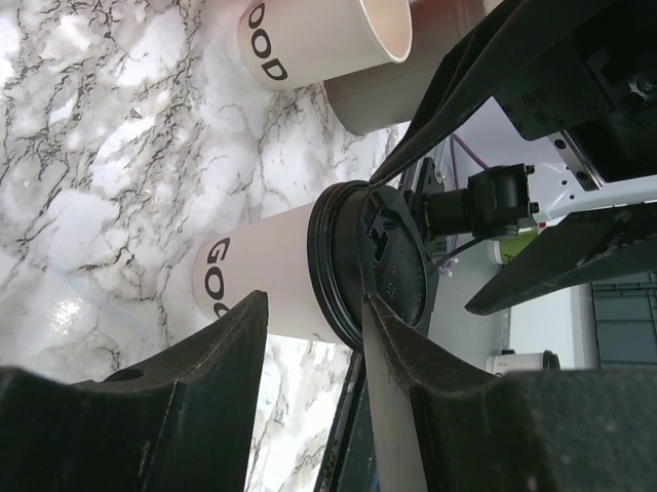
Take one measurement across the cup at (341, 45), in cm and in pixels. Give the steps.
True size ≈ 12.8 cm
Edges: (238, 45), (410, 45)
Size in pixels = 410 - 238 = 172 px
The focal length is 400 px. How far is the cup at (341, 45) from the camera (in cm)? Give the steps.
Distance from the camera = focal length · true size / size in pixels = 400 · 12.8 / 172 = 29.8 cm
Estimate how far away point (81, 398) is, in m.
0.041
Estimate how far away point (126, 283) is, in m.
0.215
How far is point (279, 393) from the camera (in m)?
0.303
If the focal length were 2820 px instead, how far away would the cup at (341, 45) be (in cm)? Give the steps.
Distance from the camera = focal length · true size / size in pixels = 2820 · 12.8 / 172 = 209.9 cm
